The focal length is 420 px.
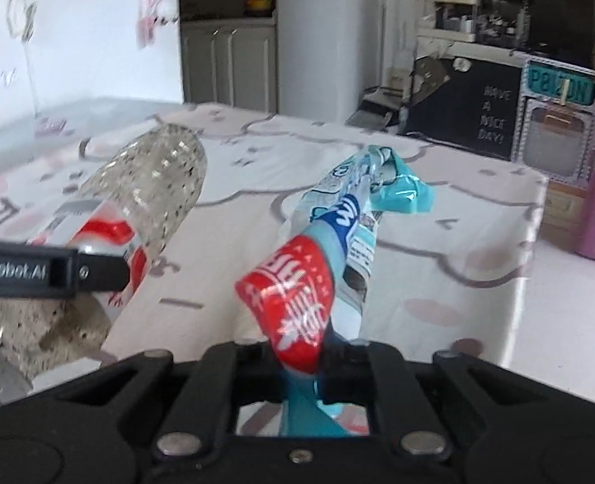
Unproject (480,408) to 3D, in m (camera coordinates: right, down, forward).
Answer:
(0.032, 0.029, 0.064)

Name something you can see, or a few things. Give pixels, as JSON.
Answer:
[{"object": "plastic wrapper bag", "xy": [324, 258]}]

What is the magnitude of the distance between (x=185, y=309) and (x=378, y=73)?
2518 millimetres

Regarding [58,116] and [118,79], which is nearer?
[58,116]

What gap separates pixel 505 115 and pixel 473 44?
1.289 ft

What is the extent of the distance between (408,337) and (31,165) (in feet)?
2.061

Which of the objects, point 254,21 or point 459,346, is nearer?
point 459,346

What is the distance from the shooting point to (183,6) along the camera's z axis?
3.067 meters

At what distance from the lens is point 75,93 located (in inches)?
42.70

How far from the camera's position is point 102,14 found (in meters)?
1.053

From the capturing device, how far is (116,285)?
0.181 meters

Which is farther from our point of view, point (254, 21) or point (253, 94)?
point (253, 94)

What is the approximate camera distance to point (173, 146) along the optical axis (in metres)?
0.259

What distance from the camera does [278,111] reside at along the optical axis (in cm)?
253.5

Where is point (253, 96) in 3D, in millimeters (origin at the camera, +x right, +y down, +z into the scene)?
(-294, -948, 2601)

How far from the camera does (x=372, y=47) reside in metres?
2.349

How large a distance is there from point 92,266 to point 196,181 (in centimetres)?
12.3

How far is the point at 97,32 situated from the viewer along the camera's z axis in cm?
106.4
